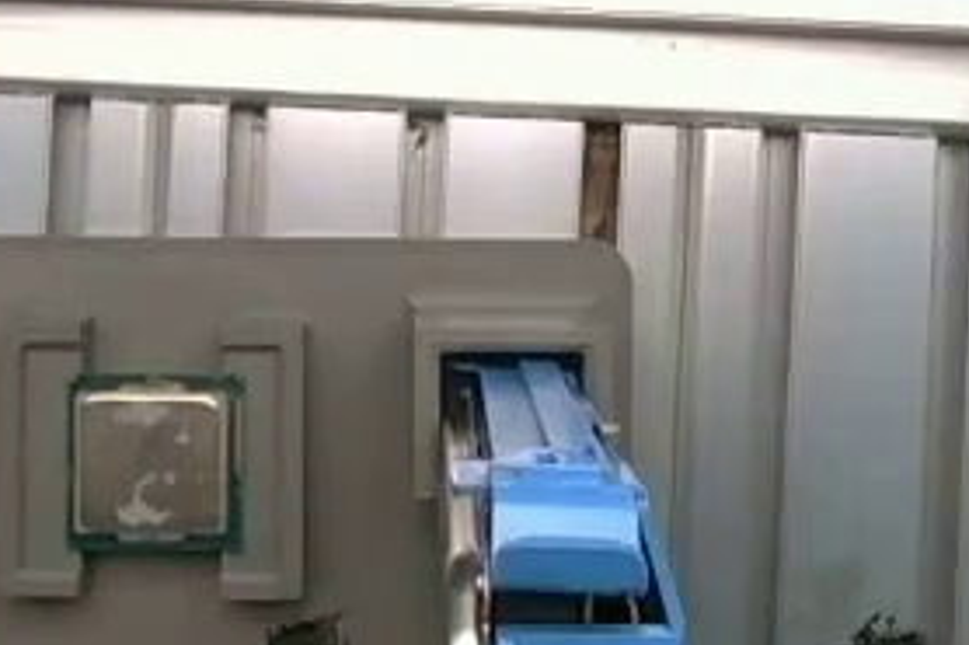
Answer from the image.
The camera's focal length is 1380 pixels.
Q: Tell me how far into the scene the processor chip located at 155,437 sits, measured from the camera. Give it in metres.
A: 0.289 metres.
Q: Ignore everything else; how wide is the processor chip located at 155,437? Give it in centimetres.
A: 3.3 centimetres.
